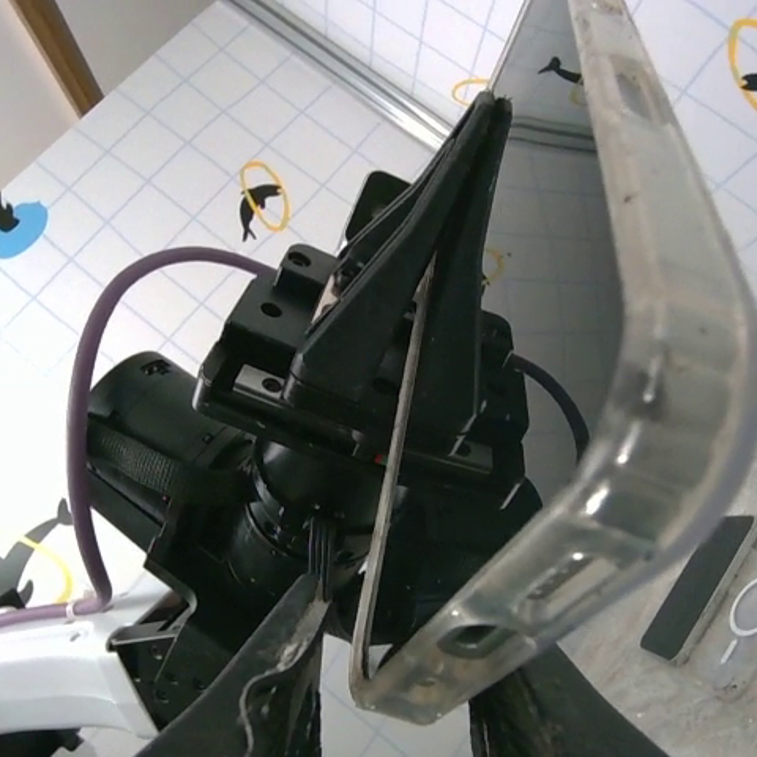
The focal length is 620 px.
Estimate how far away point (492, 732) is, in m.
0.071
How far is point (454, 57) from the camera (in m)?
0.778
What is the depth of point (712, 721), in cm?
42.5
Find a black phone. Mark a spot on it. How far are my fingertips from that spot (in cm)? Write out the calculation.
Where the fingertips would meet: pixel (397, 605), depth ≈ 9.5 cm
Black phone: pixel (713, 566), depth ≈ 53.5 cm
Ahead = object depth - fingertip depth = 53.5 - 9.5 = 44.0 cm
Right of the fingertips ≈ 28.6 cm
Down from the fingertips ≈ 12.9 cm
Distance = √(ahead² + right² + down²) = √(44.0² + 28.6² + 12.9²) = 54.0 cm
